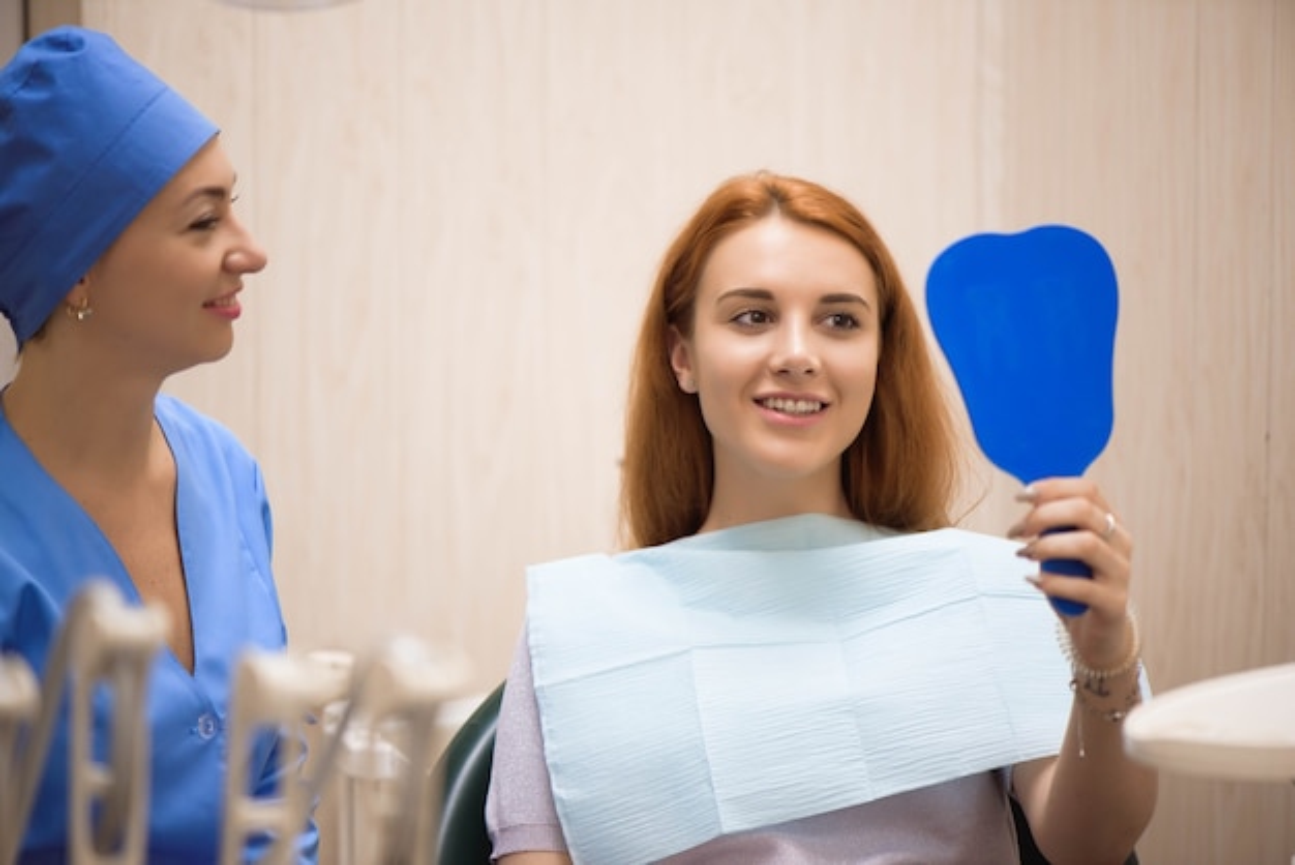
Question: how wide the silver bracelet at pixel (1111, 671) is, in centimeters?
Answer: Approximately 5.2 cm.

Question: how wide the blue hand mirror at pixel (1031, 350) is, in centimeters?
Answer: Approximately 10.7 cm.

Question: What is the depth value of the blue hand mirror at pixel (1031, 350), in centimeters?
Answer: Approximately 136.2 cm.

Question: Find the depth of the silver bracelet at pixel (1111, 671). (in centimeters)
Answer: Approximately 142.3 cm.

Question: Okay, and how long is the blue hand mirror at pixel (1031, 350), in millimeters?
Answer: Approximately 251 mm.

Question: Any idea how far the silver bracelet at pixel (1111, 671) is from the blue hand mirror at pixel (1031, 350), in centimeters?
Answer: Approximately 23.4 cm.

